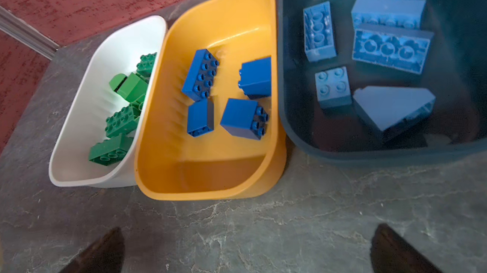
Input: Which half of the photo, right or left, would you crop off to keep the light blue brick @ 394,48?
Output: left
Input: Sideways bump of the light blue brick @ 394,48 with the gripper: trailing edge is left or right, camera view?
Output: left
